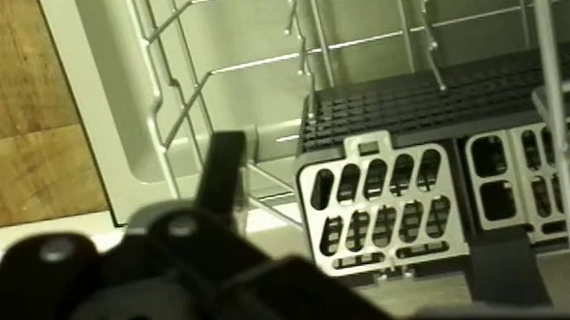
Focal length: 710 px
Prompt: How far does the camera sit from the point at (445, 158)? Round it.
Response: Somewhere near 16 inches.

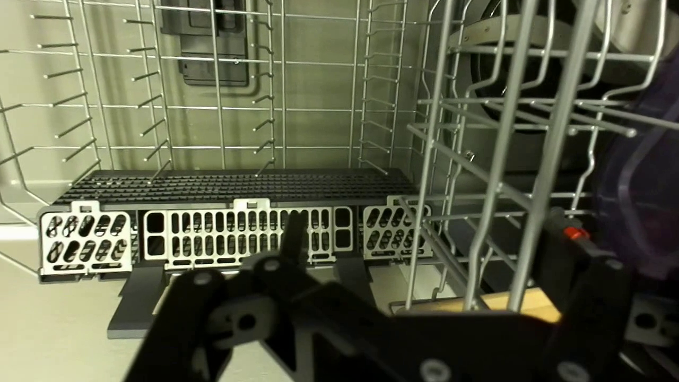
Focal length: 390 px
Prompt: How far does the camera sit from the point at (77, 88)? Round it.
Response: Somewhere near 23 inches.

